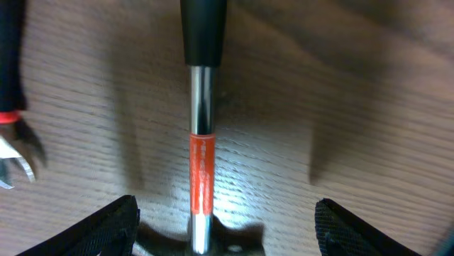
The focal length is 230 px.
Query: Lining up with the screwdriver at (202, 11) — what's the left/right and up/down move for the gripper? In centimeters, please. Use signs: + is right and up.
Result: [-0.7, +7.3]
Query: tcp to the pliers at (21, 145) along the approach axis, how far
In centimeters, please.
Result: 0.8
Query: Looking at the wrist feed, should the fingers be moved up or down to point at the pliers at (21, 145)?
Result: up
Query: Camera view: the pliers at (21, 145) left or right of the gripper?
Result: left
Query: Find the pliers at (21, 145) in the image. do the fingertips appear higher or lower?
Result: lower
